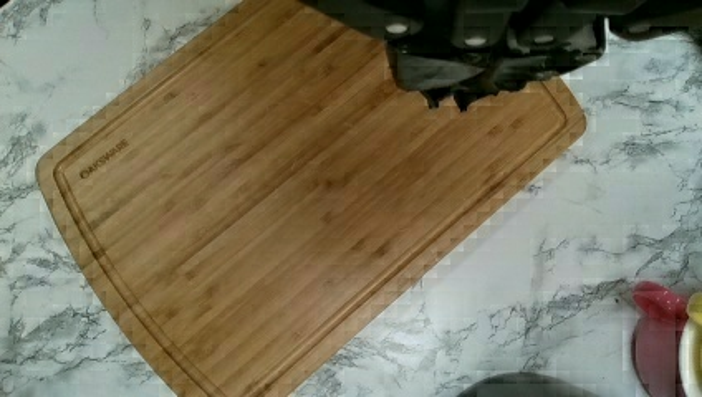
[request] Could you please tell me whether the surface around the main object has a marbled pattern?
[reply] Yes, the surface has a white and grey marbled pattern.
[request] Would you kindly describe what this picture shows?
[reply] A wooden cutting board lies on a white and grey marbled surface, with a dark gripper at the top and part of some red and yellow items at the lower right.
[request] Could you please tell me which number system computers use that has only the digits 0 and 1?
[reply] The binary system
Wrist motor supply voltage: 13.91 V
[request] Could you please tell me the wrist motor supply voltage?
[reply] 13.91 V
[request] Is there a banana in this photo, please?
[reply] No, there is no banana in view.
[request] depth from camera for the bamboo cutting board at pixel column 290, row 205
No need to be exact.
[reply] Looking through the camera, the bamboo cutting board at pixel column 290, row 205 is about 43 centimeters away.
